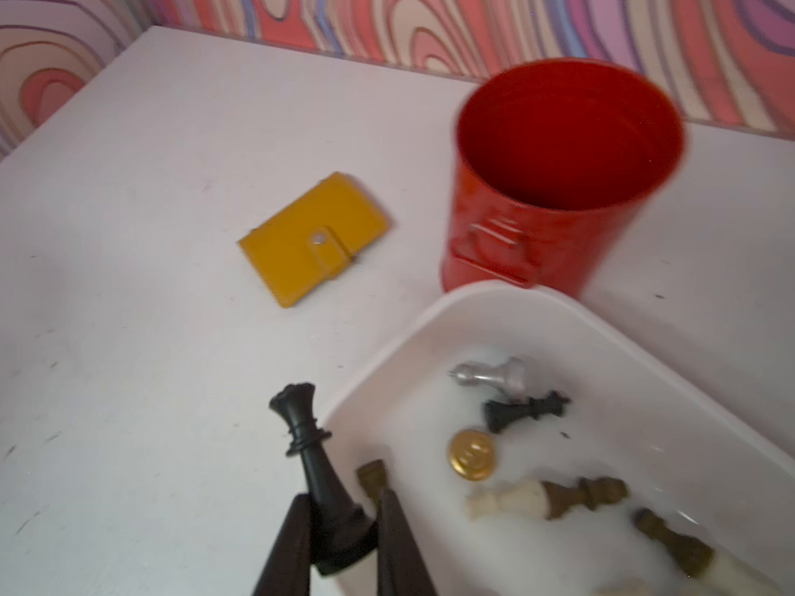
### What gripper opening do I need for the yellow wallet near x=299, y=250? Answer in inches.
4.2 inches

